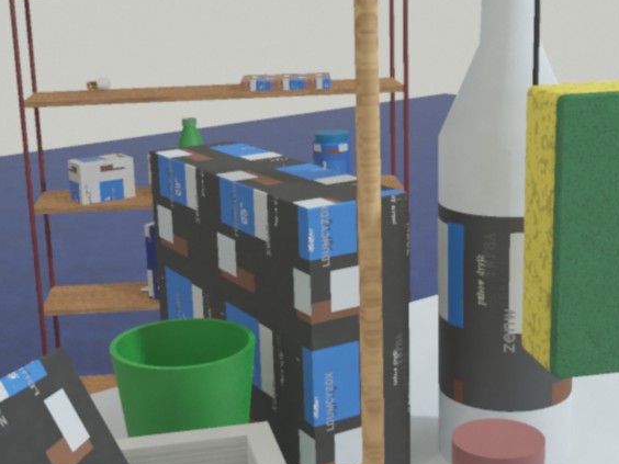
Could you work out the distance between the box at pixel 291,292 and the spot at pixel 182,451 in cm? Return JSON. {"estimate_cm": 11.8}
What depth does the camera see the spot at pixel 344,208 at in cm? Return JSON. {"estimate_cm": 55.5}
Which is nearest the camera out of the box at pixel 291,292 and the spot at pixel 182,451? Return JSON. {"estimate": "spot at pixel 182,451"}
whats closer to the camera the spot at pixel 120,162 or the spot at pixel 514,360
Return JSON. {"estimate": "spot at pixel 514,360"}
